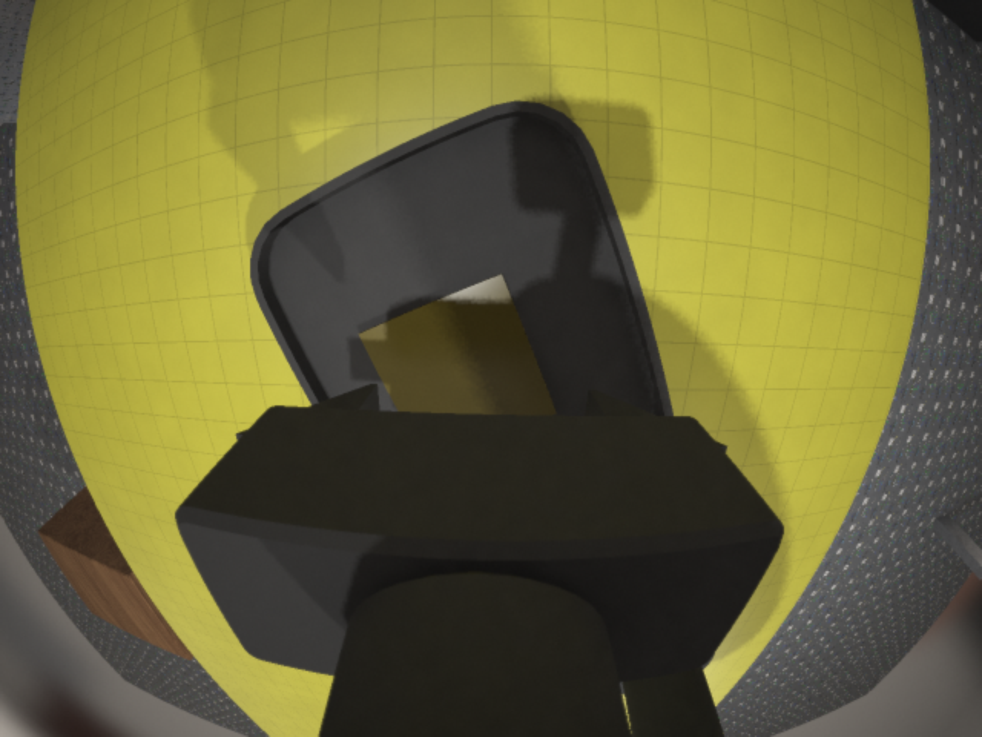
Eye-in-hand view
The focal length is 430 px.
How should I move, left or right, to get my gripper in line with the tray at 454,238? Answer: Left
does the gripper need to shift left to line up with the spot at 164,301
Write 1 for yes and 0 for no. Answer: 1
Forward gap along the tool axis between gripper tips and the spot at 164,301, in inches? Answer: Around 1.5in
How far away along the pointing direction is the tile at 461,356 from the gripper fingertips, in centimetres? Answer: Around 2.6cm
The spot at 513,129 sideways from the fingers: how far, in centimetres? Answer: Right: 1.2cm
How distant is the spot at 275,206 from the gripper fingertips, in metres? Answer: Around 0.121m
